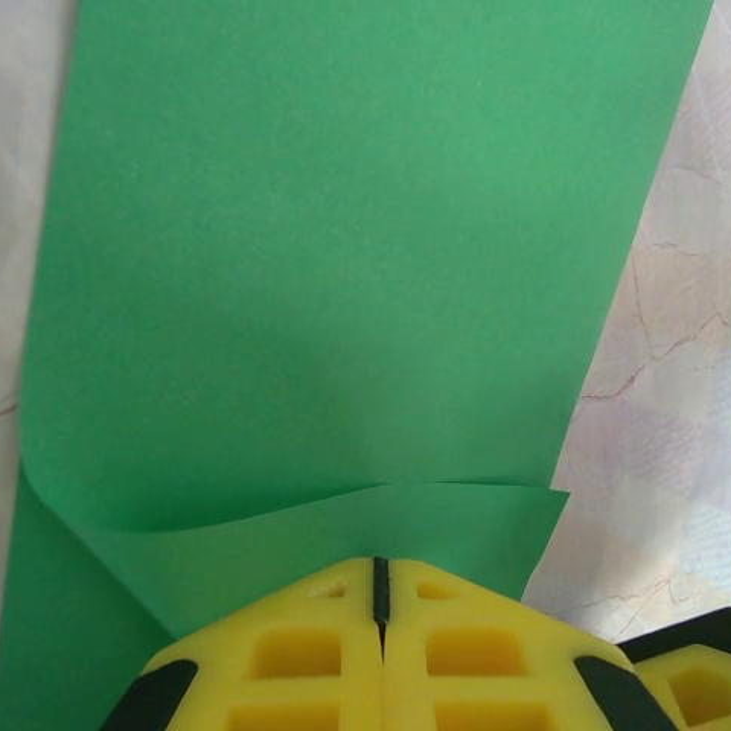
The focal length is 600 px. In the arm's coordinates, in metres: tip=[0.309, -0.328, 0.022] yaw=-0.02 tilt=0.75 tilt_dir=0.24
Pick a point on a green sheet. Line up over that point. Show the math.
Green sheet: pixel (341, 221)
Going straight down, the gripper lands at: (368, 583)
Offset right in the picture ≈ -0.005 m
Offset up in the picture ≈ 0.057 m
Picture right, in the arm's axes = (cos(yaw), sin(yaw)) = (cos(-0.02), sin(-0.02)) = (1.000, -0.020)
Picture up, in the arm's axes = (-sin(yaw), cos(yaw)) = (0.020, 1.000)
Move = offset right × picture right + offset up × picture up = -0.005 × (1.000, -0.020) + 0.057 × (0.020, 1.000) = (-0.004, 0.057) m
Target = tip + move = (0.309, -0.328) + (-0.004, 0.057) = (0.305, -0.271) m
Length of the move = √((-0.004)² + 0.057²) = 0.057 m
Lined up before the move (within 0.02 m)? 0.057 ≥ 0.02, so no
